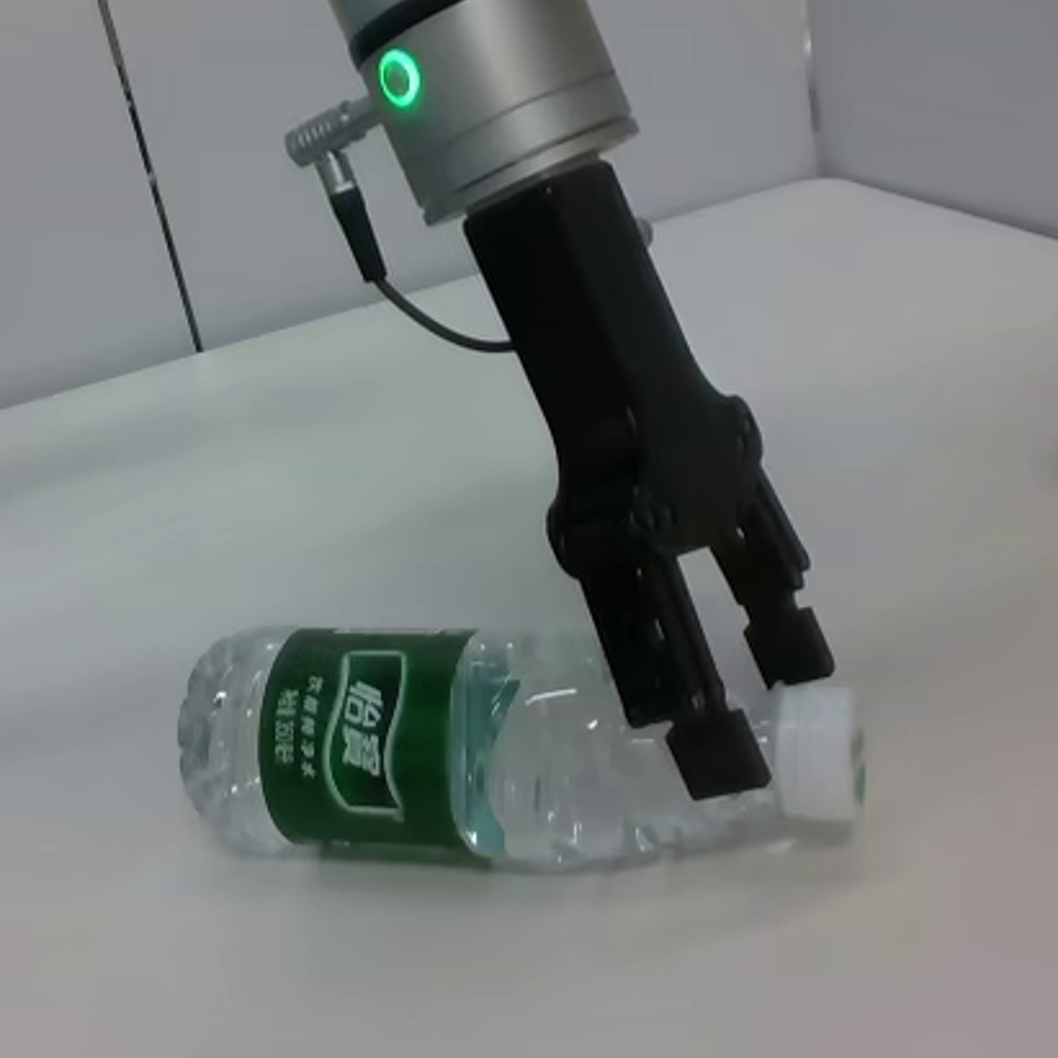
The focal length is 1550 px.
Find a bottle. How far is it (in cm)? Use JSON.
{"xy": [485, 747], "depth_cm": 38.6}
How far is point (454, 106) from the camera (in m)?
0.34
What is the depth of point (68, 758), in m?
0.52
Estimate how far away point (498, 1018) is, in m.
0.36
